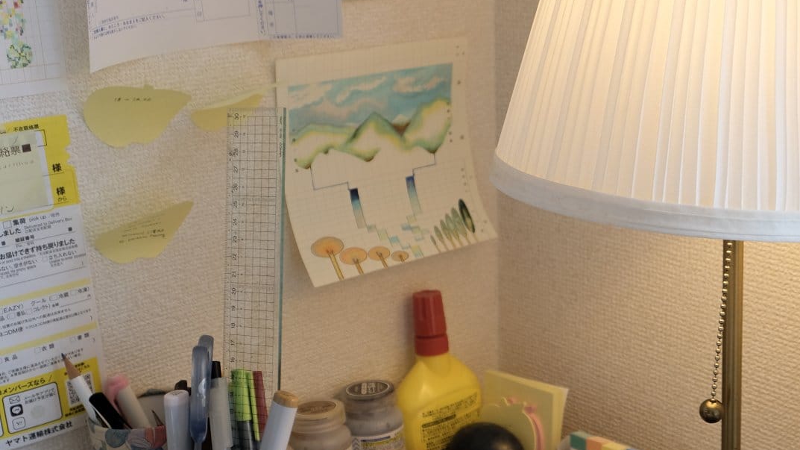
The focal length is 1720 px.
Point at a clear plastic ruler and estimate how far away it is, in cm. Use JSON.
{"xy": [254, 242], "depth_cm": 109.6}
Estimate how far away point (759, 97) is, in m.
0.836
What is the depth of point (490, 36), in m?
1.233
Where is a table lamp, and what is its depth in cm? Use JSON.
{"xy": [724, 138], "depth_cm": 83.8}
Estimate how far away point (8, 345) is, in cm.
99.6
